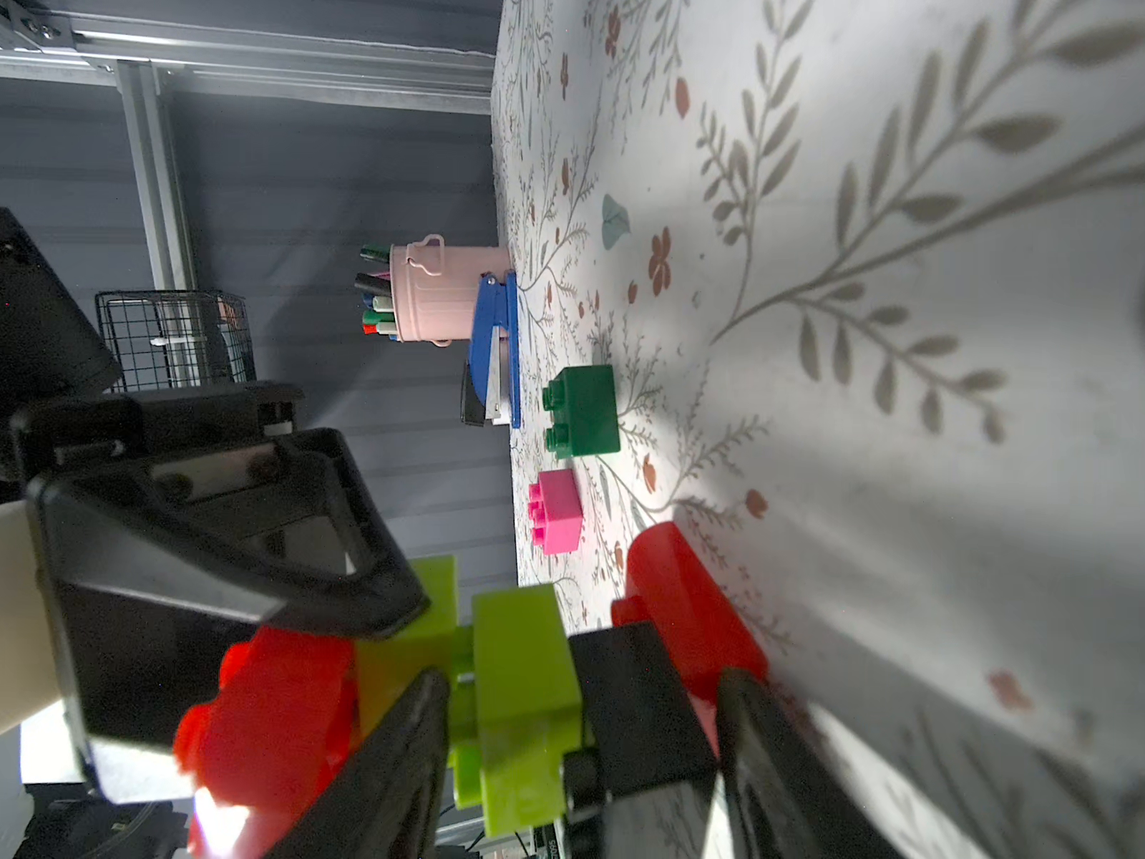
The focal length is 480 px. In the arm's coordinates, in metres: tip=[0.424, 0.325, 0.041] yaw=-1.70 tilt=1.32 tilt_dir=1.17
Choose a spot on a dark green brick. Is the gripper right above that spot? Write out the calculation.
Dark green brick: at (581, 410)
Where the gripper would land: (593, 695)
Error right in the image ≈ -0.092 m
Error up in the image ≈ 0.036 m
Image right, in the arm's axes = (cos(yaw), sin(yaw)) = (cos(-1.70), sin(-1.70)) = (-0.129, -0.992)
Image up, in the arm's axes = (-sin(yaw), cos(yaw)) = (0.992, -0.129)
Move = error right × image right + error up × image up = -0.092 × (-0.129, -0.992) + 0.036 × (0.992, -0.129) = (0.048, 0.087) m
Target = tip + move = (0.424, 0.325) + (0.048, 0.087) = (0.472, 0.412) m
Length of the move = √(0.048² + 0.087²) = 0.099 m
Lined up (within 0.02 m)? 0.099 ≥ 0.02, so no
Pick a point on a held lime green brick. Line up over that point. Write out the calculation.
Held lime green brick: at (436, 590)
Where the gripper would land: (593, 695)
Error right in the image ≈ -0.027 m
Error up in the image ≈ 0.011 m
Image right, in the arm's axes = (cos(yaw), sin(yaw)) = (cos(-1.70), sin(-1.70)) = (-0.129, -0.992)
Image up, in the arm's axes = (-sin(yaw), cos(yaw)) = (0.992, -0.129)
Move = error right × image right + error up × image up = -0.027 × (-0.129, -0.992) + 0.011 × (0.992, -0.129) = (0.014, 0.025) m
Target = tip + move = (0.424, 0.325) + (0.014, 0.025) = (0.438, 0.350) m
Length of the move = √(0.014² + 0.025²) = 0.029 m
Lined up before moving (within 0.02 m)? 0.029 ≥ 0.02, so no
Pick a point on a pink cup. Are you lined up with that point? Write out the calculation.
Pink cup: at (445, 293)
Where the gripper would land: (593, 695)
Error right in the image ≈ -0.423 m
Error up in the image ≈ 0.088 m
Image right, in the arm's axes = (cos(yaw), sin(yaw)) = (cos(-1.70), sin(-1.70)) = (-0.129, -0.992)
Image up, in the arm's axes = (-sin(yaw), cos(yaw)) = (0.992, -0.129)
Move = error right × image right + error up × image up = -0.423 × (-0.129, -0.992) + 0.088 × (0.992, -0.129) = (0.142, 0.408) m
Target = tip + move = (0.424, 0.325) + (0.142, 0.408) = (0.566, 0.733) m
Length of the move = √(0.142² + 0.408²) = 0.432 m
Lined up (within 0.02 m)? 0.432 ≥ 0.02, so no
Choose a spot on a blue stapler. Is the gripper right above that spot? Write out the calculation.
Blue stapler: at (494, 357)
Where the gripper would land: (593, 695)
Error right in the image ≈ -0.390 m
Error up in the image ≈ 0.032 m
Image right, in the arm's axes = (cos(yaw), sin(yaw)) = (cos(-1.70), sin(-1.70)) = (-0.129, -0.992)
Image up, in the arm's axes = (-sin(yaw), cos(yaw)) = (0.992, -0.129)
Move = error right × image right + error up × image up = -0.390 × (-0.129, -0.992) + 0.032 × (0.992, -0.129) = (0.082, 0.383) m
Target = tip + move = (0.424, 0.325) + (0.082, 0.383) = (0.506, 0.708) m
Length of the move = √(0.082² + 0.383²) = 0.392 m
Lined up (within 0.02 m)? 0.392 ≥ 0.02, so no
